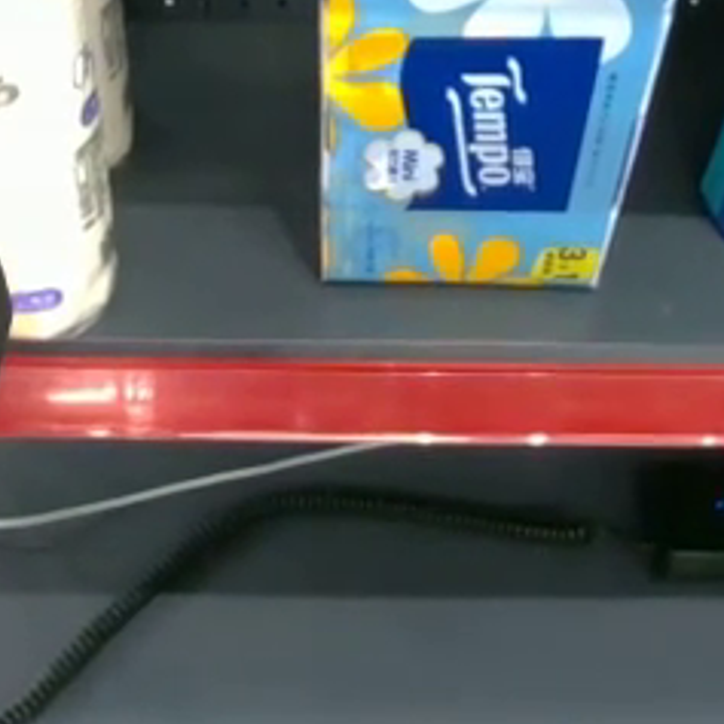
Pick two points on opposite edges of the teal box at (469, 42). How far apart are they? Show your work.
Actual size: about 13.0 cm
Endpoints: (325, 42), (664, 42)
Size in pixels = 664 - 325 = 339 px
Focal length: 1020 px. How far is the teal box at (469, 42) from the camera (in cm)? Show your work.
Depth = focal length * actual size / size in pixels = 1020 * 13.0 / 339 = 39.1 cm
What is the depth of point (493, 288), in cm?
48.7
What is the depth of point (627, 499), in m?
0.865
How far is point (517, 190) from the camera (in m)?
0.442
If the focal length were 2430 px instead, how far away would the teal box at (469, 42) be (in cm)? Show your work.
Depth = focal length * actual size / size in pixels = 2430 * 13.0 / 339 = 93.2 cm
